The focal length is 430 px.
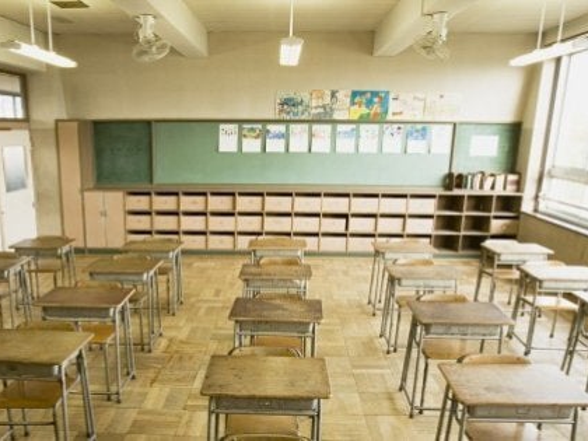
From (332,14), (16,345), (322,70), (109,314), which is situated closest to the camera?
(16,345)

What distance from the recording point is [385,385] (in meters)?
3.51

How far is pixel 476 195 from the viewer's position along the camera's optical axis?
274 inches

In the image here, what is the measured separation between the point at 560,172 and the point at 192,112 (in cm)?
570

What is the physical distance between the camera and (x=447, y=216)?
288 inches

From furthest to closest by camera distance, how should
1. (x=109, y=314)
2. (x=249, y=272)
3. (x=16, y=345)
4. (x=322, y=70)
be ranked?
(x=322, y=70) → (x=249, y=272) → (x=109, y=314) → (x=16, y=345)

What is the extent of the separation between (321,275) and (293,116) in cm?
258

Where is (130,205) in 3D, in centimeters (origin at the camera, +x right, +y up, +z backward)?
(-262, 25, -694)

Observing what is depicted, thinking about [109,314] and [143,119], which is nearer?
[109,314]

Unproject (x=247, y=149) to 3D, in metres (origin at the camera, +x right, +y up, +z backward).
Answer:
(-0.77, 1.17, -7.09)

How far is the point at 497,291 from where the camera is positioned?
5.82m

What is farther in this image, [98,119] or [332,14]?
[98,119]

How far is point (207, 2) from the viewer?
5192mm

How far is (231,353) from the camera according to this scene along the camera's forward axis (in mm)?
2610

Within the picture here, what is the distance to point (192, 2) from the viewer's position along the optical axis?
17.0 ft

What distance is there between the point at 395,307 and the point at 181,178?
4.09m

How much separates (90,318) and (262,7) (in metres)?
4.27

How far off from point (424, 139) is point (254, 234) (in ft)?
10.4

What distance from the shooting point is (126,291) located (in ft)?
11.1

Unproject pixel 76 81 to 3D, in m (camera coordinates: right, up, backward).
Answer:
(-3.44, 2.19, -6.81)

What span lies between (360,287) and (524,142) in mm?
3663

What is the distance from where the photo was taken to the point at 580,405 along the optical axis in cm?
203
